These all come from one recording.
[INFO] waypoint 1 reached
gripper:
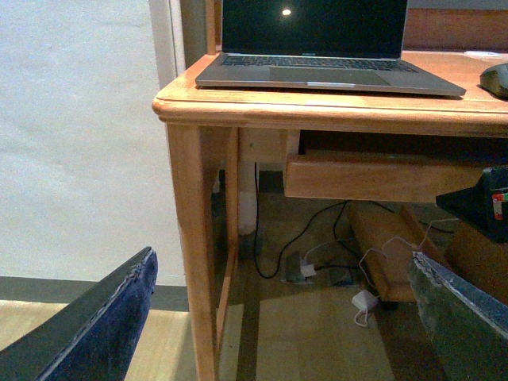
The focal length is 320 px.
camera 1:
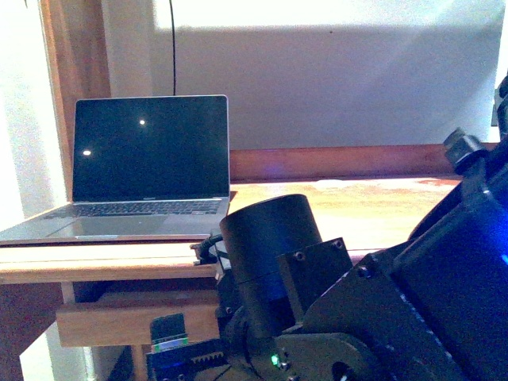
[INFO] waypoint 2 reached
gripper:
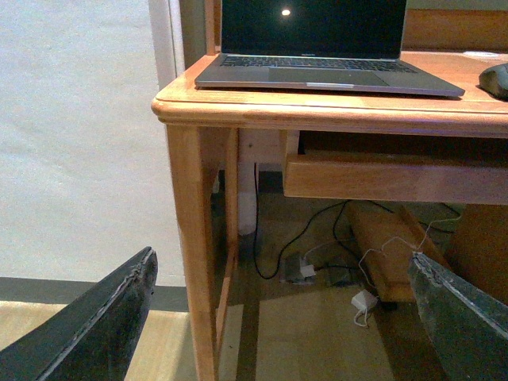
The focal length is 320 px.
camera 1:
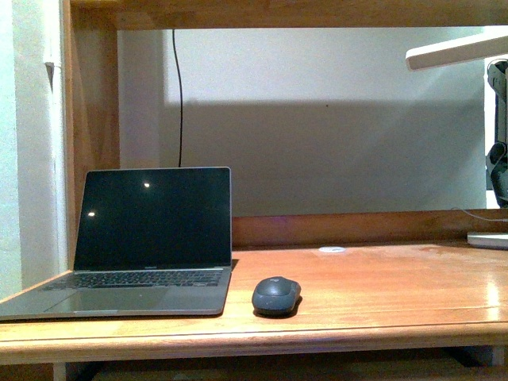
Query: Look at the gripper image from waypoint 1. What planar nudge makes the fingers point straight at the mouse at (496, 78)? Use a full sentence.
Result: To center the mouse at (496, 78) on the tool axis, the gripper moves 279 millimetres right and 3 millimetres up.
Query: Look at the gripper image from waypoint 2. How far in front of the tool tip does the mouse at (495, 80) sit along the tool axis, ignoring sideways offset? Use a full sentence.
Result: For the fingertips to be even with the mouse at (495, 80), the arm must advance 308 millimetres.
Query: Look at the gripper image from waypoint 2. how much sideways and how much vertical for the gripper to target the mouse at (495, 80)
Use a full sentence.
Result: In the wrist camera view, aligning the jaws with the mouse at (495, 80) takes a move of 276 millimetres right and 2 millimetres up.
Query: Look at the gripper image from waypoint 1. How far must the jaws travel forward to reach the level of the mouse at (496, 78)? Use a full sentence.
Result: The fingertips would come level with the mouse at (496, 78) after a forward move of 312 millimetres.
